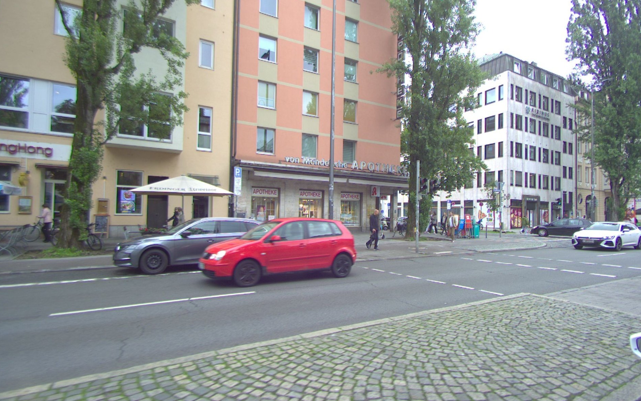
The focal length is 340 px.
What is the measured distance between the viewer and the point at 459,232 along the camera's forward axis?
75.8 ft

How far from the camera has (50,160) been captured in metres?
16.1

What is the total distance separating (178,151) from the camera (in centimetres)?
1902

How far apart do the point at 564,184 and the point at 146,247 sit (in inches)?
2142

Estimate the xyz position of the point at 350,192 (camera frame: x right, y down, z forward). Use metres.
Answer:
(2.21, -0.58, 25.07)

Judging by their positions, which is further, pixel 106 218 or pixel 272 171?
pixel 272 171

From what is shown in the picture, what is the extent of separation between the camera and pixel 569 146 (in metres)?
47.6

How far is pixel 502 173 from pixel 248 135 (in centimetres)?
3212

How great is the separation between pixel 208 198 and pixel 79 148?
8582mm

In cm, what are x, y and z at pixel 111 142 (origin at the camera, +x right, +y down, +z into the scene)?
(-1062, -285, 1711)

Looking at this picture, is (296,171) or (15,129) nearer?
(15,129)

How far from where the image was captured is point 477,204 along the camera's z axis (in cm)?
4262

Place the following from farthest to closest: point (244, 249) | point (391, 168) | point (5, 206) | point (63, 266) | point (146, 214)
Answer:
point (391, 168) → point (146, 214) → point (5, 206) → point (63, 266) → point (244, 249)

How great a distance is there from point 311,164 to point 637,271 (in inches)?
616

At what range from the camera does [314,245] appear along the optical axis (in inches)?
314

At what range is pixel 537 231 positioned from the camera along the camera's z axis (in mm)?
26712

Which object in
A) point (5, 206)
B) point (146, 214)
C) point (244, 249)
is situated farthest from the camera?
point (146, 214)

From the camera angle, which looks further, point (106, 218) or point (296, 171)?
point (296, 171)

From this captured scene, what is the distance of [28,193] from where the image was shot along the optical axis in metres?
15.7

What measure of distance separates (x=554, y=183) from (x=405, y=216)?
120ft

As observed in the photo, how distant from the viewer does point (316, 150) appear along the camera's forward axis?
2327 centimetres

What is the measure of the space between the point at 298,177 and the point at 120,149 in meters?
10.3

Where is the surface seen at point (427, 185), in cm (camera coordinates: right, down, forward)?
(474, -63, 1490)
